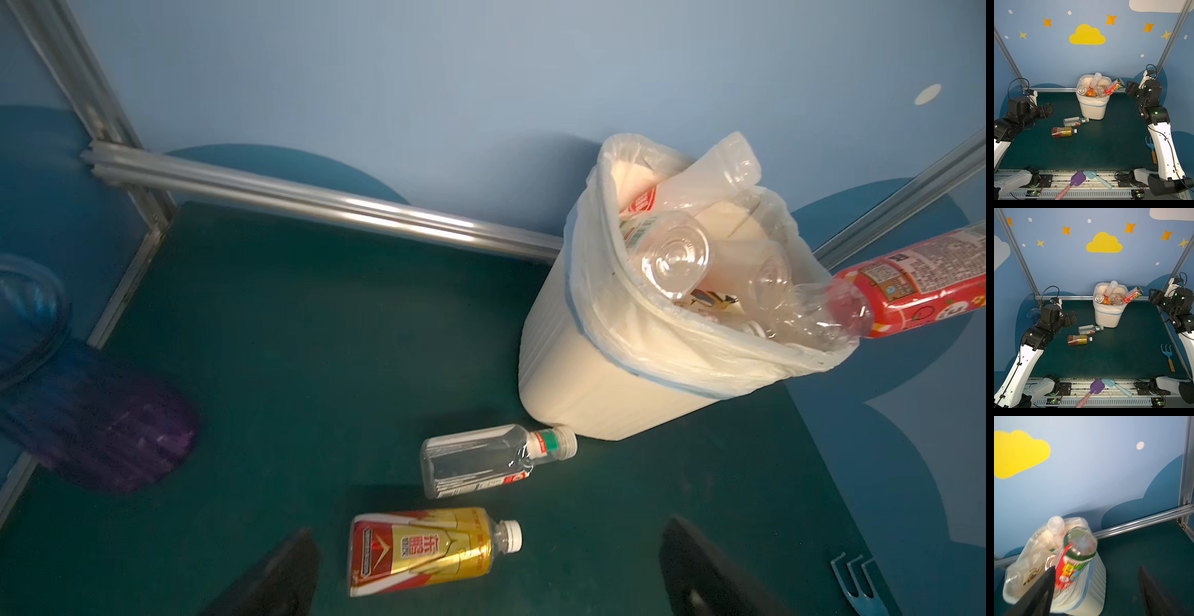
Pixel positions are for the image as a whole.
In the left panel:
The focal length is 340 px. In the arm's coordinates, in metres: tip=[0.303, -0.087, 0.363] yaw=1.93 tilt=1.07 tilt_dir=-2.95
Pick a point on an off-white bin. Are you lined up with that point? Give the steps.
Off-white bin: pixel (576, 382)
Spot straight below the gripper: (394, 565)
Gap right in the image ≈ 0.169 m
Gap up in the image ≈ 0.154 m
Image right, in the arm's axes = (cos(yaw), sin(yaw)) = (cos(1.93), sin(1.93)) = (-0.352, 0.936)
Image up, in the arm's axes = (-sin(yaw), cos(yaw)) = (-0.936, -0.352)
Move = gap right × image right + gap up × image up = 0.169 × (-0.352, 0.936) + 0.154 × (-0.936, -0.352) = (-0.204, 0.104) m
Target = tip + move = (0.303, -0.087) + (-0.204, 0.104) = (0.099, 0.017) m
Length of the move = √((-0.204)² + 0.104²) = 0.229 m
Lined up (within 0.02 m)? 0.229 ≥ 0.02, so no
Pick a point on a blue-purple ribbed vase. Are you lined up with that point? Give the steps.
Blue-purple ribbed vase: pixel (107, 426)
Spot straight below the gripper: (394, 565)
Gap right in the image ≈ -0.248 m
Gap up in the image ≈ 0.091 m
Image right, in the arm's axes = (cos(yaw), sin(yaw)) = (cos(1.93), sin(1.93)) = (-0.352, 0.936)
Image up, in the arm's axes = (-sin(yaw), cos(yaw)) = (-0.936, -0.352)
Move = gap right × image right + gap up × image up = -0.248 × (-0.352, 0.936) + 0.091 × (-0.936, -0.352) = (0.002, -0.264) m
Target = tip + move = (0.303, -0.087) + (0.002, -0.264) = (0.305, -0.351) m
Length of the move = √(0.002² + (-0.264)²) = 0.264 m
Lined up (within 0.02 m)? 0.264 ≥ 0.02, so no
